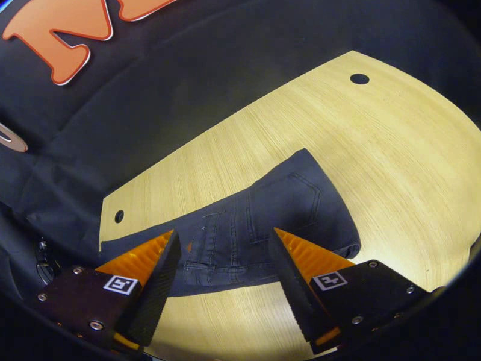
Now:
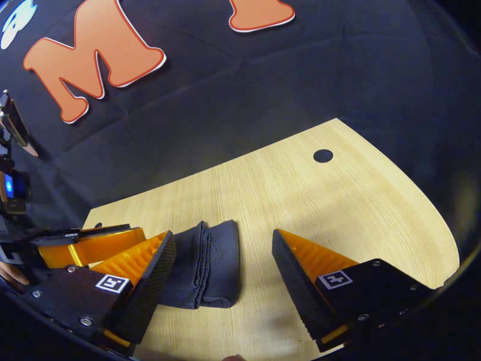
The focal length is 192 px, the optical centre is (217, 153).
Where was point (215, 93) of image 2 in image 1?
[248, 21]
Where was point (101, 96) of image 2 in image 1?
[108, 36]
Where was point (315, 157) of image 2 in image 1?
[352, 79]
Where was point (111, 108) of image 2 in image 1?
[120, 50]
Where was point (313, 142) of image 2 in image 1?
[343, 69]
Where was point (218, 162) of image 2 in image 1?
[252, 102]
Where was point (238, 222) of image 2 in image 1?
[311, 153]
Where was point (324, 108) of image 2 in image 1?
[343, 41]
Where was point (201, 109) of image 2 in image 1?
[234, 39]
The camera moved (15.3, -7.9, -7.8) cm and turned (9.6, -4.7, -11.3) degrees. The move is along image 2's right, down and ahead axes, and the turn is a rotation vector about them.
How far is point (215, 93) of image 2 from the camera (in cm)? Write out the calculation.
Match in image 1: (248, 21)
Lens distortion: too large to triangulate
Estimated depth ≈ 43.0 cm
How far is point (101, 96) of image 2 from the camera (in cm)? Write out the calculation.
Match in image 1: (108, 36)
Lens distortion: too large to triangulate
Estimated depth ≈ 39.6 cm
